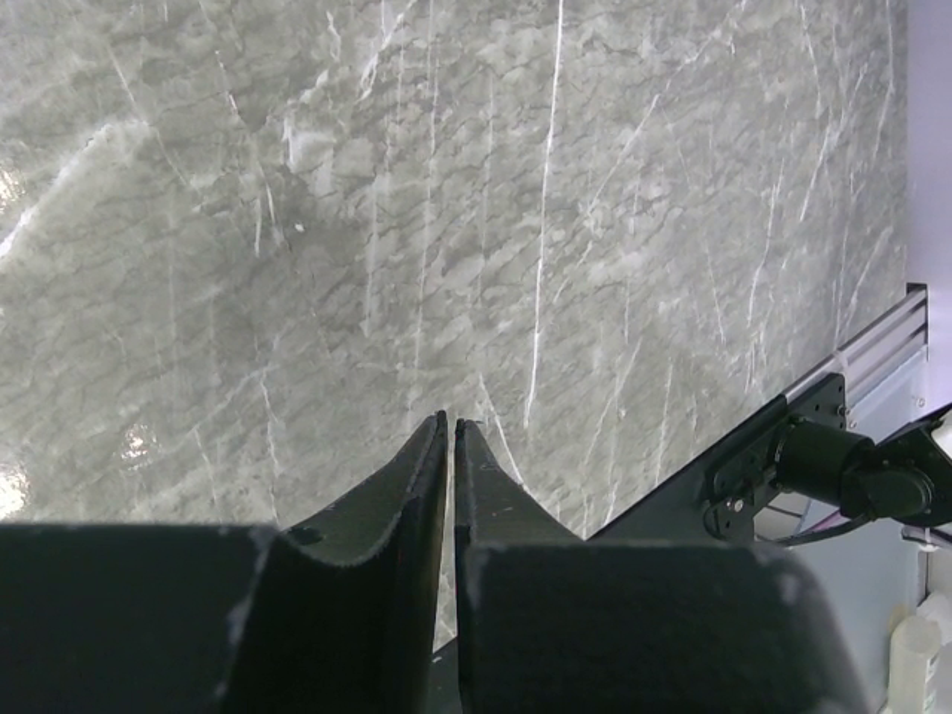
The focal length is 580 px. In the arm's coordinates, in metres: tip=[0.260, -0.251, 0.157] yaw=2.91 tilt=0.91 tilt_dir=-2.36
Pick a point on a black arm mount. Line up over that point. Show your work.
Black arm mount: at (774, 463)
Spot straight below the gripper: (287, 359)
Error right in the picture ≈ 0.399 m
Error up in the picture ≈ -0.114 m
Picture right, in the arm's axes = (cos(yaw), sin(yaw)) = (cos(2.91), sin(2.91)) = (-0.973, 0.230)
Picture up, in the arm's axes = (-sin(yaw), cos(yaw)) = (-0.230, -0.973)
Move = error right × picture right + error up × picture up = 0.399 × (-0.973, 0.230) + (-0.114) × (-0.230, -0.973) = (-0.362, 0.203) m
Target = tip + move = (0.260, -0.251) + (-0.362, 0.203) = (-0.102, -0.048) m
Distance to move = √((-0.362)² + 0.203²) = 0.415 m
Lined up before moving (within 0.02 m)? 0.415 ≥ 0.02, so no
